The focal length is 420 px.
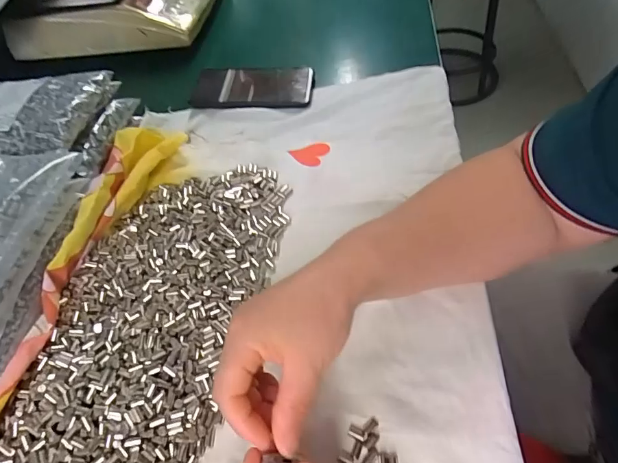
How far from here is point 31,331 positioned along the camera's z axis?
1.133ft

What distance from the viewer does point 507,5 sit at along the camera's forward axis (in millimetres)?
1340

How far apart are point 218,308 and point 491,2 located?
141.9 cm

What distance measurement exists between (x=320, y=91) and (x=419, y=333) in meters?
0.321

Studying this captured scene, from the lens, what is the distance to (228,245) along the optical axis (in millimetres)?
399

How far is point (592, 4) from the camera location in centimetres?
142.7

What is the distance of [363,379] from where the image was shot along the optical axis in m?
0.320

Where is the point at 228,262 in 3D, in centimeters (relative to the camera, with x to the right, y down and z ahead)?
(-7.5, 2.8, 38.5)

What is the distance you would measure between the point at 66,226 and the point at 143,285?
0.108 m

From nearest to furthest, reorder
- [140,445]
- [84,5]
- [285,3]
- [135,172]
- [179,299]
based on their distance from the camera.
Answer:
[140,445] < [179,299] < [135,172] < [84,5] < [285,3]

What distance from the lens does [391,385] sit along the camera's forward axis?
12.44 inches

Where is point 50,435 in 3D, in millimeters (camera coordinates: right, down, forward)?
(-183, 144, 294)

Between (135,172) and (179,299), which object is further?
(135,172)

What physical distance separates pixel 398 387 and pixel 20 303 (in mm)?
320

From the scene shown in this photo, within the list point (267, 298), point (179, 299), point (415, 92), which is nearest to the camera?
point (267, 298)

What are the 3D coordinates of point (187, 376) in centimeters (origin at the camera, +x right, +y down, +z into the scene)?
(-9.4, 11.0, 32.4)

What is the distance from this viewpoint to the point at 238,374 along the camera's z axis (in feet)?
0.803

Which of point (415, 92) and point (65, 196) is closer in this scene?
point (65, 196)

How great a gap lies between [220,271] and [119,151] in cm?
20.0

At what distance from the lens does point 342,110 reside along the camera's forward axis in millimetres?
497

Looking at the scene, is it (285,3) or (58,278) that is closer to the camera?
(58,278)

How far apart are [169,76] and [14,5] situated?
25.5cm

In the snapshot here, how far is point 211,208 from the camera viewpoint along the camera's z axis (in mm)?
427
